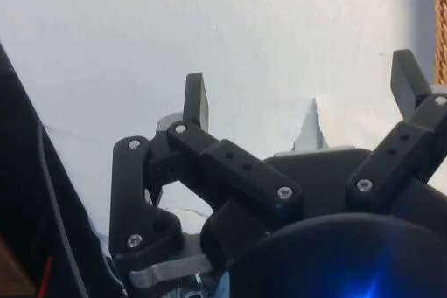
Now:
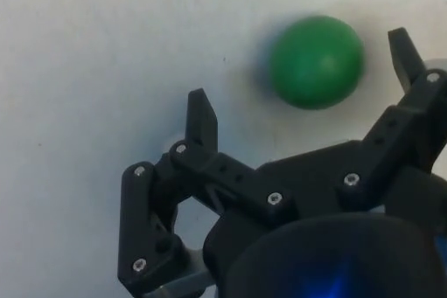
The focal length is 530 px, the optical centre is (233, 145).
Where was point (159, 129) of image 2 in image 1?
out of view
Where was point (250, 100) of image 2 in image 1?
out of view
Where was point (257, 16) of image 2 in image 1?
out of view
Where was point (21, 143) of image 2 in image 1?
out of view
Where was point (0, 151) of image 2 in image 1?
out of view
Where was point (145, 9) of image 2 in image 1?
out of view
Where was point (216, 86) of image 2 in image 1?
out of view
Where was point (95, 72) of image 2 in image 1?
out of view
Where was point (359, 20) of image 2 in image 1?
out of view
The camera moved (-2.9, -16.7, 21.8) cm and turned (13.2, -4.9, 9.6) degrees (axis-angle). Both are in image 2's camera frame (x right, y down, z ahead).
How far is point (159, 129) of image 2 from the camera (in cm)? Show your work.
Match in image 1: out of view, so can't triangulate
Depth ≈ 29.2 cm
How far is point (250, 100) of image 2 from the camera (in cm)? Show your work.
Match in image 1: out of view, so can't triangulate
Depth ≈ 28.4 cm
